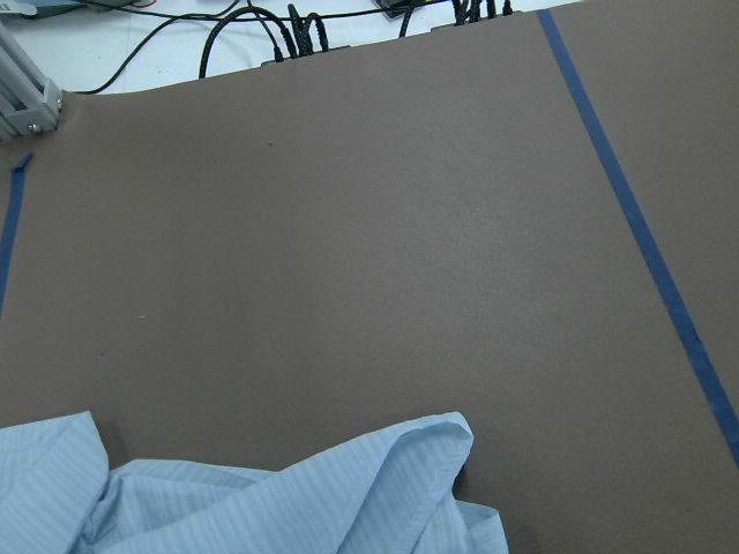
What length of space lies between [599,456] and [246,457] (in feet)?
0.58

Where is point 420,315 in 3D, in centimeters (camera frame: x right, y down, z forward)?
(2.9, 2.3, 30.5)

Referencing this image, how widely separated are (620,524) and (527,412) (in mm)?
64

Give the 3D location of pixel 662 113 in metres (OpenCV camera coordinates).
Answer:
(0.192, -0.107, 0.352)

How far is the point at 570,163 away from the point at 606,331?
0.378ft

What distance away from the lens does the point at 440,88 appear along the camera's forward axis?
384 millimetres

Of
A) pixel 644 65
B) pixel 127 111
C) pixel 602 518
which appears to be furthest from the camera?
pixel 127 111

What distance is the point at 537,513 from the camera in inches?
9.94

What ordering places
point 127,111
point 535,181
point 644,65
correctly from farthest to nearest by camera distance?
1. point 127,111
2. point 644,65
3. point 535,181

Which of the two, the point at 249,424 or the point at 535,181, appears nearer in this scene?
the point at 249,424

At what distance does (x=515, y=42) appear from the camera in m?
0.40

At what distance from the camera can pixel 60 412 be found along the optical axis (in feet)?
1.00

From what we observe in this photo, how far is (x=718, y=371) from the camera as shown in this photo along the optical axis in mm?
273

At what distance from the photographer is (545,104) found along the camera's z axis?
0.37 metres

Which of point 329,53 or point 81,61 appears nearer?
point 329,53

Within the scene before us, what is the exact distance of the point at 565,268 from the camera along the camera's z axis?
1.013ft

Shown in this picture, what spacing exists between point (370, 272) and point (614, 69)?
0.23 metres

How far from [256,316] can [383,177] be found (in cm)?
12.3

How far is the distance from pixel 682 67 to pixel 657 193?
11.2 cm

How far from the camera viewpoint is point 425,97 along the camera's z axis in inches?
15.02

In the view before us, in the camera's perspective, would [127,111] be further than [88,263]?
Yes

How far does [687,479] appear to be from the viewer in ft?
0.83

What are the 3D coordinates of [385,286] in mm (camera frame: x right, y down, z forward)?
(8, 7, 316)
